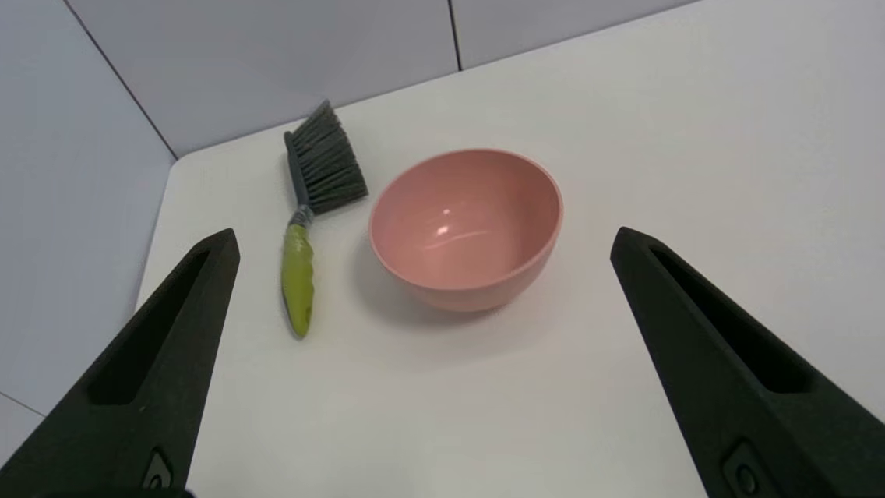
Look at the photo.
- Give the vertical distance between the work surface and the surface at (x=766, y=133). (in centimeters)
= 0.0
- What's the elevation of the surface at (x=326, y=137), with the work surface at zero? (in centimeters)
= 4.8
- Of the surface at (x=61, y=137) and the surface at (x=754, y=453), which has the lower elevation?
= surface at (x=61, y=137)
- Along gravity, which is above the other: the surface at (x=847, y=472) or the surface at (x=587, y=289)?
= surface at (x=847, y=472)
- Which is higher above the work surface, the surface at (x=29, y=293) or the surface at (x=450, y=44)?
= surface at (x=29, y=293)
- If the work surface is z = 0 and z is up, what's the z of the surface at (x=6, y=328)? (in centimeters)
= 11.2
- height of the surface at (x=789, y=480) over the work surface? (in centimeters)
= 26.1
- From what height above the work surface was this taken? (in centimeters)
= 34.3
